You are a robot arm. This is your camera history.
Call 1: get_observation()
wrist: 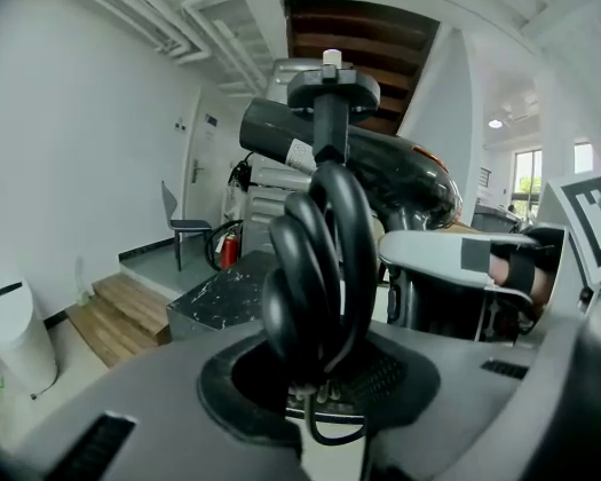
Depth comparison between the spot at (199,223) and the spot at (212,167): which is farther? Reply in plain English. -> I think the spot at (212,167).
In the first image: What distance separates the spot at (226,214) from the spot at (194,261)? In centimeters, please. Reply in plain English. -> Approximately 139 centimeters.
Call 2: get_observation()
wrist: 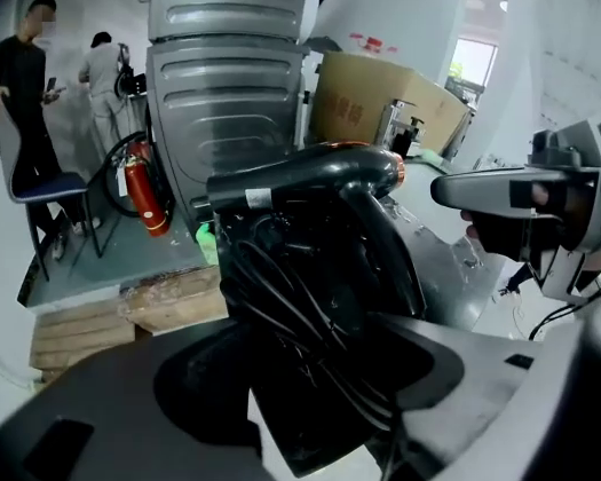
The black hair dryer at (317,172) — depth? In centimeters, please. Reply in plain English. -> I'd say 16 centimeters.
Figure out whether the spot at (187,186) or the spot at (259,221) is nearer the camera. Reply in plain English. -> Going with the spot at (259,221).
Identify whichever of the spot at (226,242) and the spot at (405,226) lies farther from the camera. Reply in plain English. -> Farther: the spot at (405,226)
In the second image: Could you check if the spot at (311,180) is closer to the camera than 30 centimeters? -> yes
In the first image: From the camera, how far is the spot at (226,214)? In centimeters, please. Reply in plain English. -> Approximately 300 centimeters.
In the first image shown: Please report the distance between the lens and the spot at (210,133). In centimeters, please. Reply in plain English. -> Around 216 centimeters.
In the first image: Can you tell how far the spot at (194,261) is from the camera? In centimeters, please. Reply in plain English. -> Roughly 181 centimeters.
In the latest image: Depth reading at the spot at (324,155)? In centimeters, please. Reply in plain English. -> Depth: 16 centimeters.
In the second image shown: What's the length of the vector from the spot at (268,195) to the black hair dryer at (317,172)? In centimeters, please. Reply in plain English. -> My estimate is 6 centimeters.
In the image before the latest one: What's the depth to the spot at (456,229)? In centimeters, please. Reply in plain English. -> It's about 59 centimeters away.
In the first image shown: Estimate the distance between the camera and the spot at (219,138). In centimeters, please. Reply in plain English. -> Around 238 centimeters.
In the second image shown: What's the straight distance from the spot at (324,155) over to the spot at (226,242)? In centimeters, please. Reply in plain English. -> Looks like 13 centimeters.
